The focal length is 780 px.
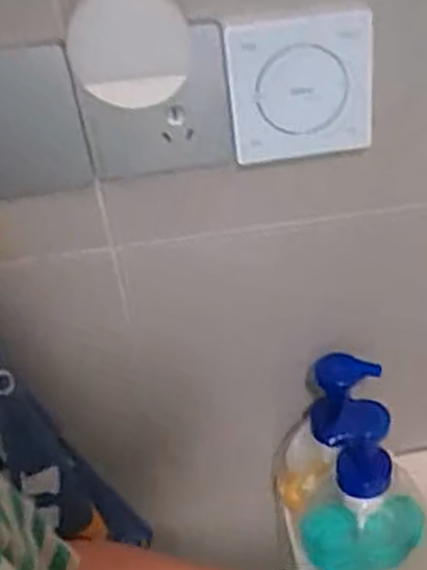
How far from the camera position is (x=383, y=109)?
792mm

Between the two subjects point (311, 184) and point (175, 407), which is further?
point (175, 407)

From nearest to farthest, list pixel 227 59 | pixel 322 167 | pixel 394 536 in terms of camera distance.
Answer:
1. pixel 227 59
2. pixel 322 167
3. pixel 394 536

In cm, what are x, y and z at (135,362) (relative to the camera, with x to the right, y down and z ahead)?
(-6.1, 6.2, 62.7)

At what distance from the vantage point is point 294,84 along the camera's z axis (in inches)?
18.53

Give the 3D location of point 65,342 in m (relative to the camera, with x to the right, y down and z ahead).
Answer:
(-0.109, 0.043, 0.592)

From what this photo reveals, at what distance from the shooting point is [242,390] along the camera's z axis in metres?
0.655

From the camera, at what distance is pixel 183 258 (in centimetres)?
56.3

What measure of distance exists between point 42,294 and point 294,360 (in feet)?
0.678

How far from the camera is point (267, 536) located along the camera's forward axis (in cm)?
71.9

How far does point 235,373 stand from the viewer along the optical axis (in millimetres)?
644

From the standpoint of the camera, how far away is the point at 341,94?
48.6 cm

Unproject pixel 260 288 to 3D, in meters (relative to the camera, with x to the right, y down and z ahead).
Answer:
(0.036, 0.003, 0.585)

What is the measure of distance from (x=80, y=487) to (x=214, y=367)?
0.157 metres

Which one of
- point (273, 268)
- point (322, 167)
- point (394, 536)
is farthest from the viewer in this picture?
point (394, 536)

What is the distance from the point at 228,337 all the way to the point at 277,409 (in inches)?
3.57

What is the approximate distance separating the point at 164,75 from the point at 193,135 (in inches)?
1.99

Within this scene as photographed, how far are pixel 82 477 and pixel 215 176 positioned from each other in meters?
0.303

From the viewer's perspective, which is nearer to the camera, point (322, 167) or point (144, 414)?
point (322, 167)

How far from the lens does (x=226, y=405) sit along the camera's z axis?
66.3 cm

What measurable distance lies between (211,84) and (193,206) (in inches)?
3.59

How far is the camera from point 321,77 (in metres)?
0.475
